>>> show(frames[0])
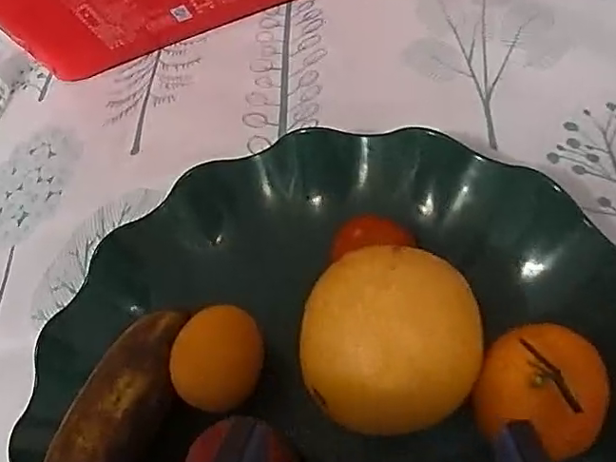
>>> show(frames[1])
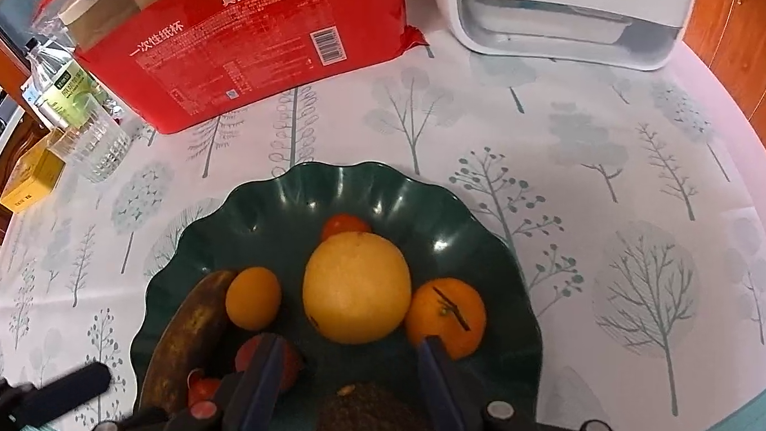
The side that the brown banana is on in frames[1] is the left.
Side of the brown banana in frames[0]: left.
